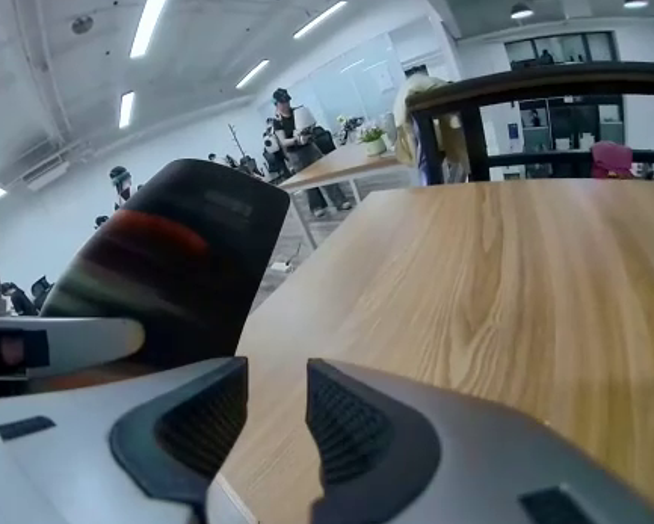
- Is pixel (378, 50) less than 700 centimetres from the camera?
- yes
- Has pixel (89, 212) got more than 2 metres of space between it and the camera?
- yes
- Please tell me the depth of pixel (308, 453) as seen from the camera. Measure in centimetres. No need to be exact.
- about 20 centimetres
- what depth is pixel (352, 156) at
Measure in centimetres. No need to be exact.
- about 142 centimetres
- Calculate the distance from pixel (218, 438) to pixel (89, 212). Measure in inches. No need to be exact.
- about 224 inches
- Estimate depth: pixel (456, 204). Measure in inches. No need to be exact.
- about 20 inches
